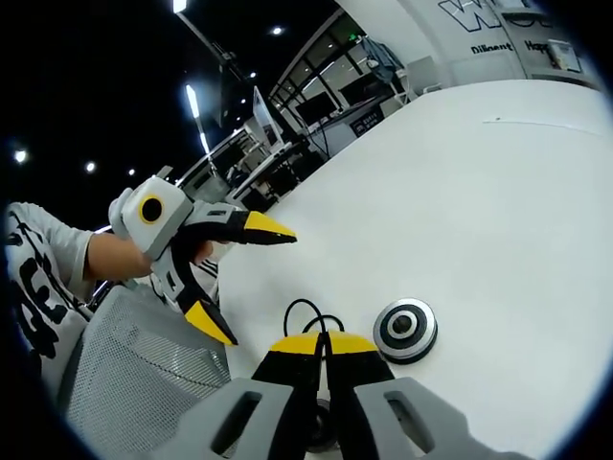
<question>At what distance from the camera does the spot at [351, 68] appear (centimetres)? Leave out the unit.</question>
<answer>262.0</answer>
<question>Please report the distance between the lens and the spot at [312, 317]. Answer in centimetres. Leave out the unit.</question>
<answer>18.7</answer>
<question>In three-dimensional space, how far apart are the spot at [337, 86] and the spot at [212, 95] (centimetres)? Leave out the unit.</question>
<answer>357.7</answer>
